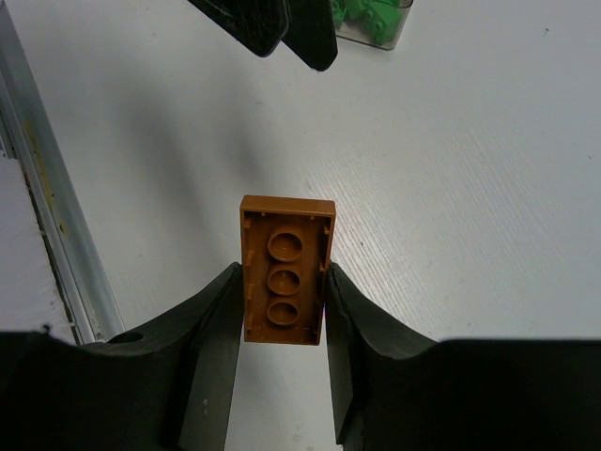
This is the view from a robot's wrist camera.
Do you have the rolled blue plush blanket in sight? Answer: Nope
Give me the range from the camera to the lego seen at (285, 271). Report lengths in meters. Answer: 0.138 m
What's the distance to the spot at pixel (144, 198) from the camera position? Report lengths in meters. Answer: 0.357 m
